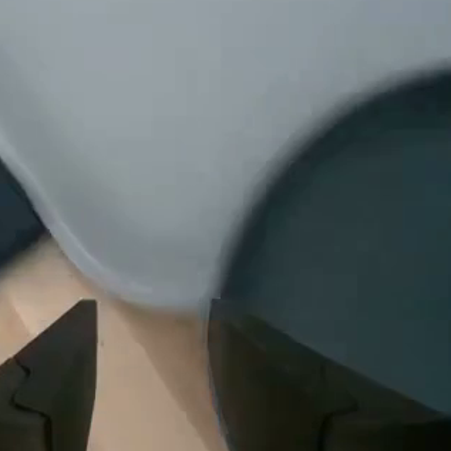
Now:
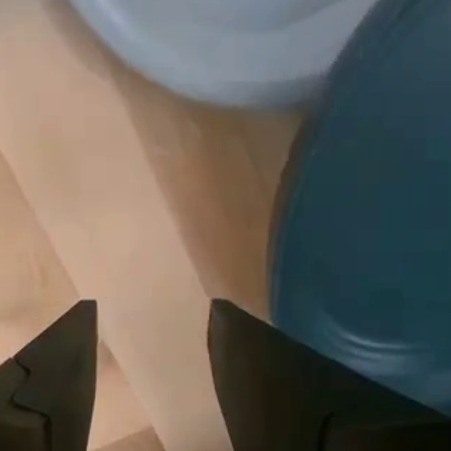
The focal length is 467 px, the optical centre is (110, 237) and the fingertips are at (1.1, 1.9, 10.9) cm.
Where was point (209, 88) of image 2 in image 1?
[178, 300]
